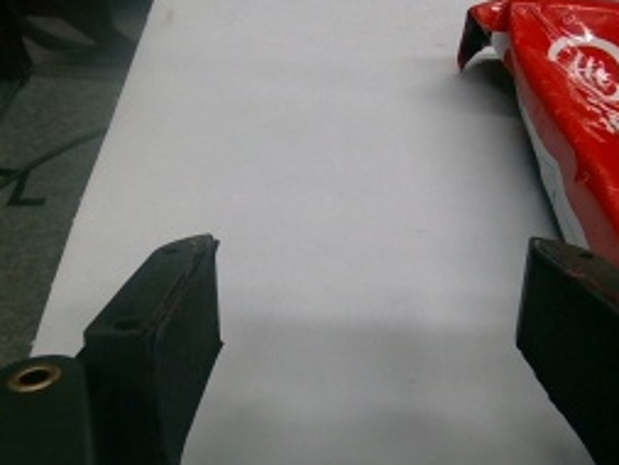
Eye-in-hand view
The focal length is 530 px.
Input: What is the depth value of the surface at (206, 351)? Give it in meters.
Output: 0.089m.
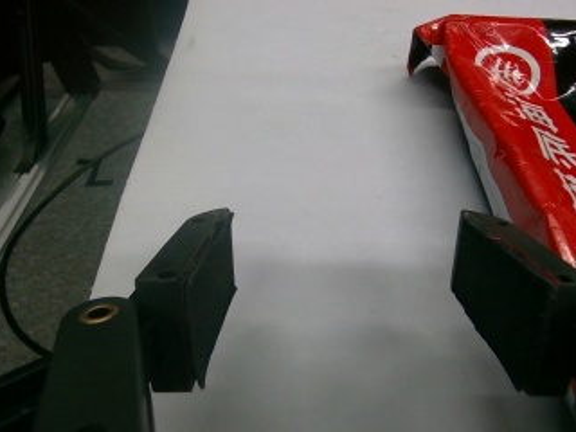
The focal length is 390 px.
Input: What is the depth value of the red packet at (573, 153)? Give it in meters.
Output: 0.128m.
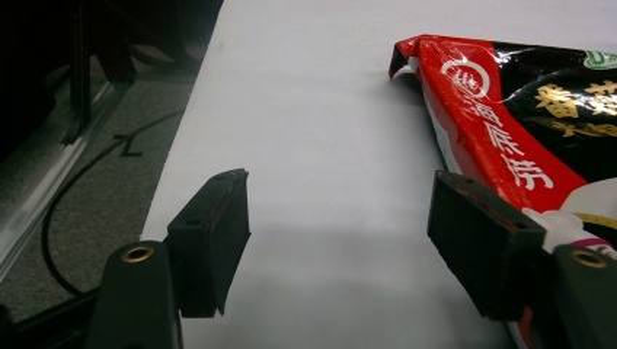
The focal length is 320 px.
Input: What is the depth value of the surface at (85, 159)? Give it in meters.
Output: 0.936m.
